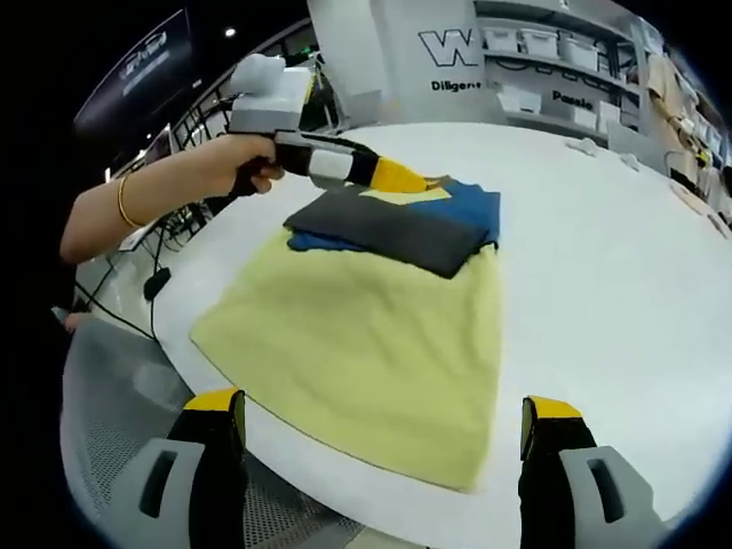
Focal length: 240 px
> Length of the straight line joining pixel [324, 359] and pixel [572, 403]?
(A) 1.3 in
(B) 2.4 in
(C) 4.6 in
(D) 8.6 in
(D)
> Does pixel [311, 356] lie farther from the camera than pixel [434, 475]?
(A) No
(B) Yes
(B)
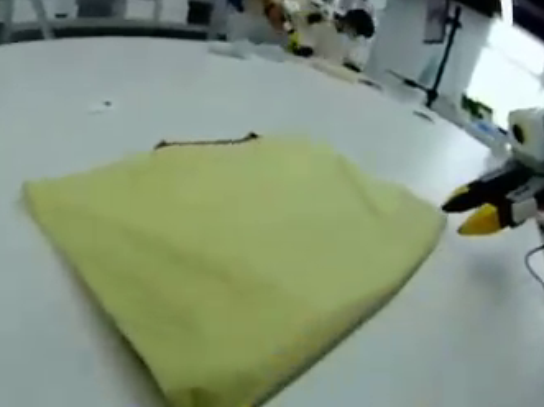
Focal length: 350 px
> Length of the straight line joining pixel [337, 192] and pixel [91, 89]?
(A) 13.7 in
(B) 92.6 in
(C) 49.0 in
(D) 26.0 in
(A)
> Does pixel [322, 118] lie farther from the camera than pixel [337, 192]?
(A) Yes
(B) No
(A)
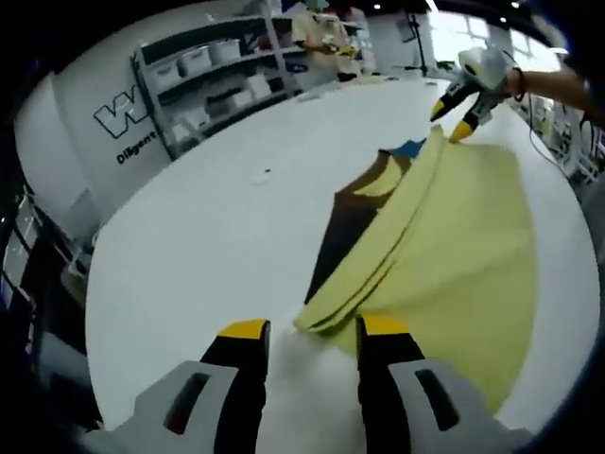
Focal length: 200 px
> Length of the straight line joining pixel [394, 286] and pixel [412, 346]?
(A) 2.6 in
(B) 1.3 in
(A)
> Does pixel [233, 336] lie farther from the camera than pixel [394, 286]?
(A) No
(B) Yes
(A)
